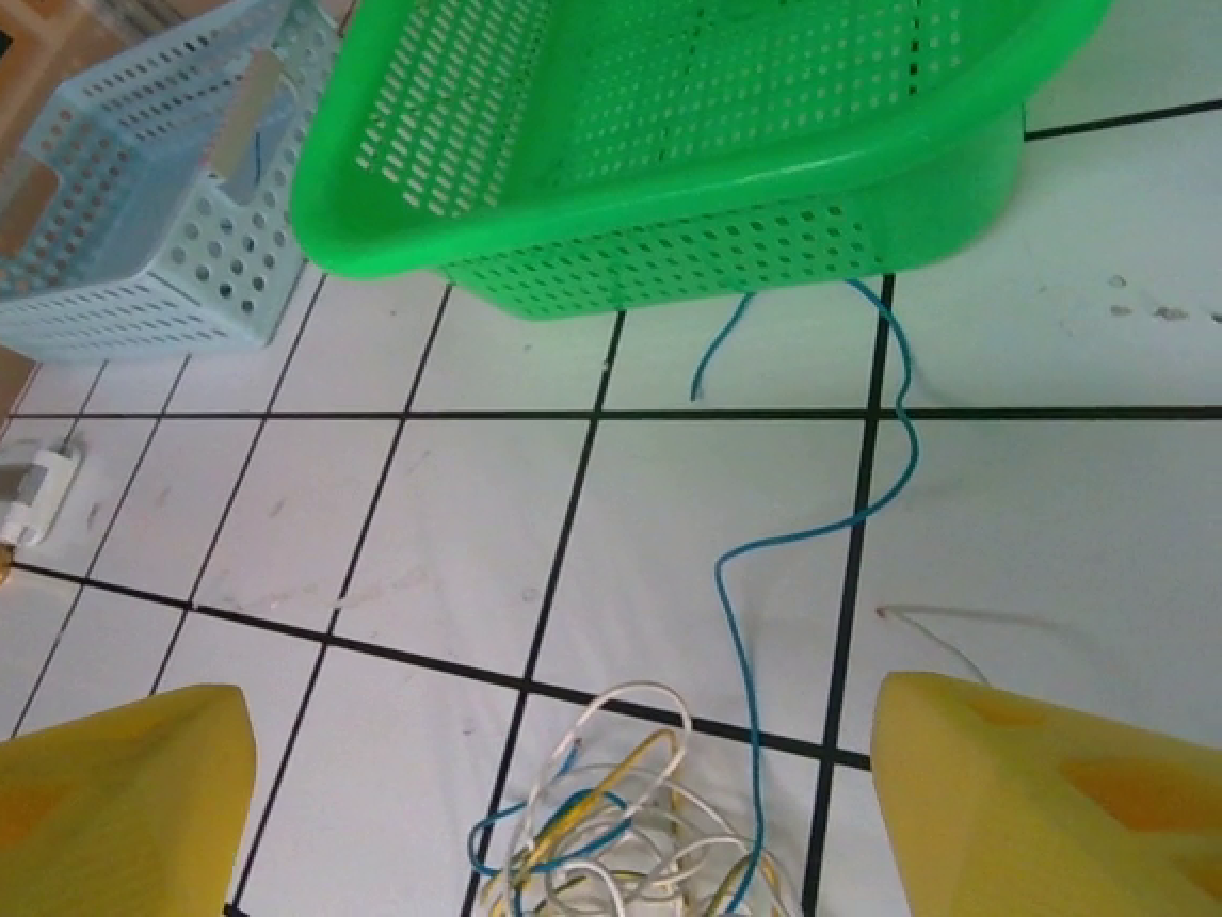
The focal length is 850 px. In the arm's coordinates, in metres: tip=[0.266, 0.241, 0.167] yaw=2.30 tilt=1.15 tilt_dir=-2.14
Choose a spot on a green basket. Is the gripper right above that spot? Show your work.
Green basket: at (604, 101)
Spot straight below the gripper: (899, 867)
Offset right in the picture ≈ -0.049 m
Offset up in the picture ≈ 0.319 m
Picture right, in the arm's axes = (cos(yaw), sin(yaw)) = (cos(2.30), sin(2.30)) = (-0.666, 0.746)
Picture up, in the arm's axes = (-sin(yaw), cos(yaw)) = (-0.746, -0.666)
Move = offset right · picture right + offset up · picture up = -0.049 · (-0.666, 0.746) + 0.319 · (-0.746, -0.666) = (-0.205, -0.249) m
Target = tip + move = (0.266, 0.241) + (-0.205, -0.249) = (0.061, -0.008) m
Distance to move = √((-0.205)² + (-0.249)²) = 0.323 m
Lined up (within 0.02 m)? 0.323 ≥ 0.02, so no
